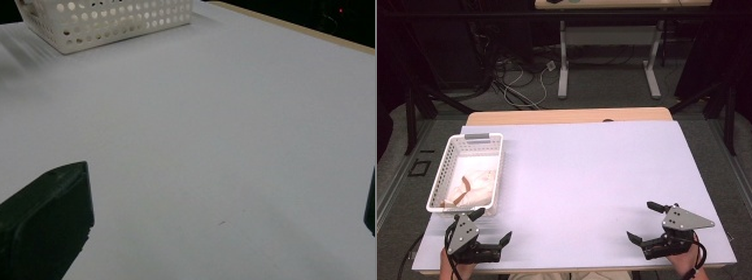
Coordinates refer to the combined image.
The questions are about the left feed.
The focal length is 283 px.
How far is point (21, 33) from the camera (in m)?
0.454
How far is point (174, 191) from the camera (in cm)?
20.8
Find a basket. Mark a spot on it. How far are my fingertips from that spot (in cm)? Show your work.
Where the fingertips would meet: pixel (226, 171), depth ≈ 11.2 cm
Basket: pixel (118, 21), depth ≈ 41.1 cm
Forward = object depth − fingertip depth = 41.1 − 11.2 = 29.9 cm
Right of the fingertips ≈ -13.4 cm
Down from the fingertips ≈ -20.3 cm
Total distance = √(forward² + right² + down²) = √(29.9² + (-13.4)² + (-20.3)²) = 38.5 cm
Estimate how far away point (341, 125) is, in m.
0.279
